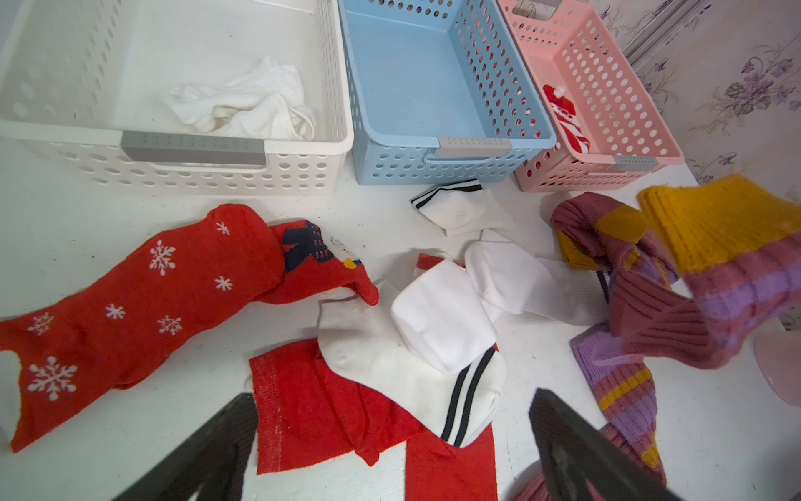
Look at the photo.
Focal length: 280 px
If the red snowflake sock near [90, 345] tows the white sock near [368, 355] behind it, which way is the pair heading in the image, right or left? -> left
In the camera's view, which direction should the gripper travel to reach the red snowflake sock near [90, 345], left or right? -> left
